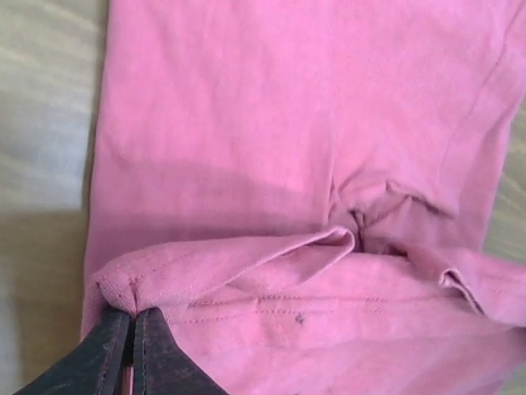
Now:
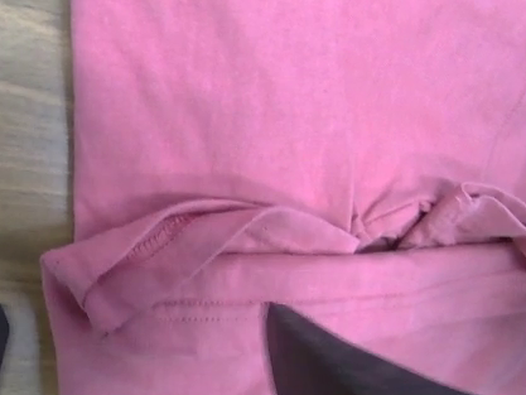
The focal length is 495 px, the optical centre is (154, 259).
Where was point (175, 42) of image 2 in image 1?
[197, 10]
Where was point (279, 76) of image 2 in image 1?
[279, 55]
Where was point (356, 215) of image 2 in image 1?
[334, 186]
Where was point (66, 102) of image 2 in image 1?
[101, 47]
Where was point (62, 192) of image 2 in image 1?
[89, 125]
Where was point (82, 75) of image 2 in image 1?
[118, 25]
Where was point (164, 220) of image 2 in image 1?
moved
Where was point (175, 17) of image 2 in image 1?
out of view
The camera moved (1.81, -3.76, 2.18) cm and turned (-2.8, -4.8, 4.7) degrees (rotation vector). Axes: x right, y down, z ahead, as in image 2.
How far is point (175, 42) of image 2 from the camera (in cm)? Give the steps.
Match in image 1: (197, 10)
Lens distortion: small
With the camera's turn undone = (197, 10) rotated by (2.8, 4.8, -4.7) degrees = (218, -28)
Parallax in y = -28 - 42 = -70 px
Pixels from centre = -28 - 259 = -287 px
Depth = (focal length * move down - pixels from centre * move ahead) / parallax = (495 * (-3.76) - (-287) * 2.18) / (-70) = (-1861.2 - (-625.66)) / (-70) = -1235.54 / (-70) = 17.7 cm
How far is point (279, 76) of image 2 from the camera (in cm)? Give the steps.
Match in image 1: (279, 55)
Lens distortion: small
With the camera's turn undone = (279, 55) rotated by (2.8, 4.8, -4.7) degrees = (308, 9)
Parallax in y = 9 - 76 = -67 px
Pixels from centre = 9 - 259 = -250 px
Depth = (focal length * move down - pixels from centre * move ahead) / parallax = (495 * (-3.76) - (-250) * 2.18) / (-67) = (-1861.2 - (-545)) / (-67) = -1316.2 / (-67) = 19.6 cm
